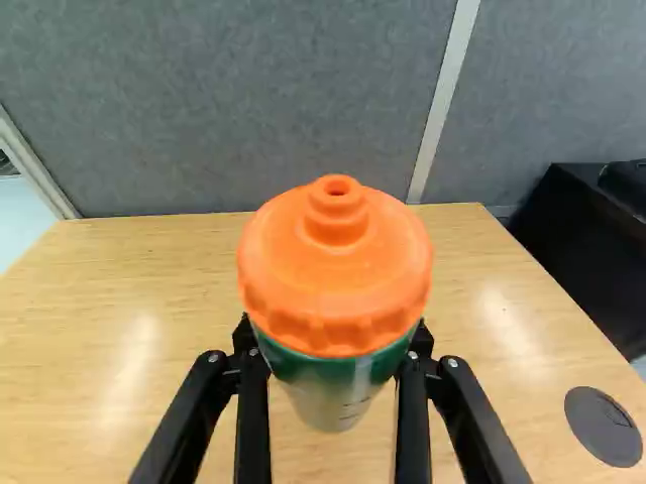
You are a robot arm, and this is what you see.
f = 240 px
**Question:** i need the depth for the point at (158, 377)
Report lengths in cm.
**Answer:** 31.2 cm

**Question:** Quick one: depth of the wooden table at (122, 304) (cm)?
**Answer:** 39.1 cm

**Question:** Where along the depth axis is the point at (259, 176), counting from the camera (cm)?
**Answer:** 56.5 cm

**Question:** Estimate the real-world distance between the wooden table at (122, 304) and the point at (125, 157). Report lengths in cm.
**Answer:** 31.4 cm

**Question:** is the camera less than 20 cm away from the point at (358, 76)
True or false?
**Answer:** False

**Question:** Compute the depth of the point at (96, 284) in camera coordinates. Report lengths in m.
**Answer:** 0.417 m

